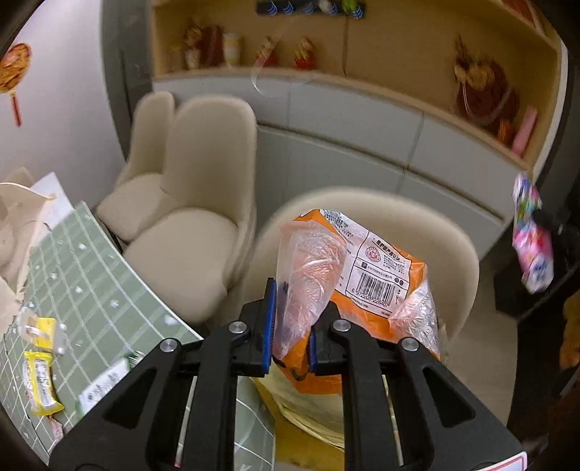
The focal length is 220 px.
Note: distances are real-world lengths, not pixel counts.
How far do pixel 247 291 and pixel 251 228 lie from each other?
1.384ft

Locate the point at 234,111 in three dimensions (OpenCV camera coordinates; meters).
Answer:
(-0.168, -0.377, 0.615)

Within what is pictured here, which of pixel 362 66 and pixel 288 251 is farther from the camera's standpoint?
pixel 362 66

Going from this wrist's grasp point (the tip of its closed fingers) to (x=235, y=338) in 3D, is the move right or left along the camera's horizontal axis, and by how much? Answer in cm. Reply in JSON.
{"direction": "left", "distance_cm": 1.8}

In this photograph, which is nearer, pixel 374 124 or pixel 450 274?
pixel 450 274

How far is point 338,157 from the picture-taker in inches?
27.13

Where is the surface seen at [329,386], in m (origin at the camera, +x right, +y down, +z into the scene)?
(0.021, 0.079, 0.092)

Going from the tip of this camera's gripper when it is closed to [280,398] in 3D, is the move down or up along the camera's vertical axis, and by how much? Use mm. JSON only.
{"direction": "down", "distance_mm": 142}

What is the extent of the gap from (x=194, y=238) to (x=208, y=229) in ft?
0.23

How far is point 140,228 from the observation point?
2.673ft

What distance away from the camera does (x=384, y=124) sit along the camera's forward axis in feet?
1.80

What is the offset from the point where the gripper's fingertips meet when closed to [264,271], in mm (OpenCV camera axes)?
(-32, 21, 170)

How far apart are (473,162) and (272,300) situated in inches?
27.52

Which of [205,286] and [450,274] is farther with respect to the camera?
[205,286]

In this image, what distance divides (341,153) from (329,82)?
0.24 meters

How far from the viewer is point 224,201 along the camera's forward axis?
822 millimetres

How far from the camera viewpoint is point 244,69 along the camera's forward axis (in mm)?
666

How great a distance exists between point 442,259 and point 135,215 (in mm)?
1100

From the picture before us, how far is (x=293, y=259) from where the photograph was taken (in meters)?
0.11

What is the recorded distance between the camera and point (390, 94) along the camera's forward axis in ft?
1.64

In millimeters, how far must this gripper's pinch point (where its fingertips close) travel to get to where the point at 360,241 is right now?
71

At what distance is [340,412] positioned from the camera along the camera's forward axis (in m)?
0.14

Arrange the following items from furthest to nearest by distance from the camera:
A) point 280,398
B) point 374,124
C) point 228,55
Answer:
point 228,55
point 374,124
point 280,398

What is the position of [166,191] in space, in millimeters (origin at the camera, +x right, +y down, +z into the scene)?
(-512, -170, 832)

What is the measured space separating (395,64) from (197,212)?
1.02 metres

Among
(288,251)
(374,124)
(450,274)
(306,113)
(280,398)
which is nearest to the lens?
(288,251)

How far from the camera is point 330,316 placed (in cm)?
8.6
